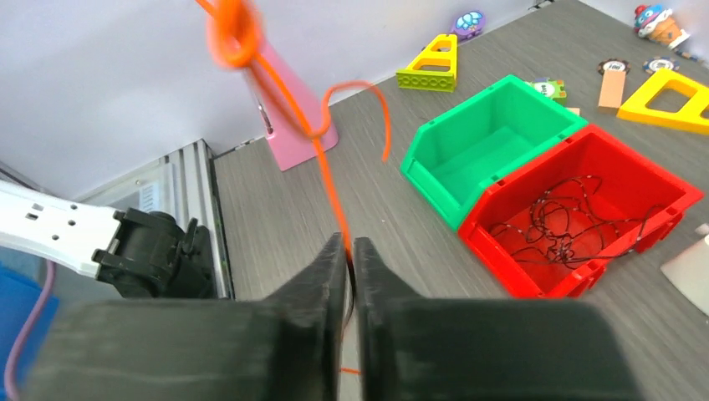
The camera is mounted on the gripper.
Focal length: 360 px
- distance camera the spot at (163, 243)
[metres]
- Roughly 0.391 metres from the viewpoint.
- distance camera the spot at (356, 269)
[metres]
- Roughly 0.104 metres from the viewpoint.
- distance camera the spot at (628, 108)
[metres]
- Roughly 0.459 metres from the viewpoint.
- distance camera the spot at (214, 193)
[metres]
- Roughly 0.614 metres from the viewpoint.
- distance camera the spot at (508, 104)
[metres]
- Roughly 0.474 metres from the viewpoint.
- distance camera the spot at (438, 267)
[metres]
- Roughly 0.421 metres from the viewpoint.
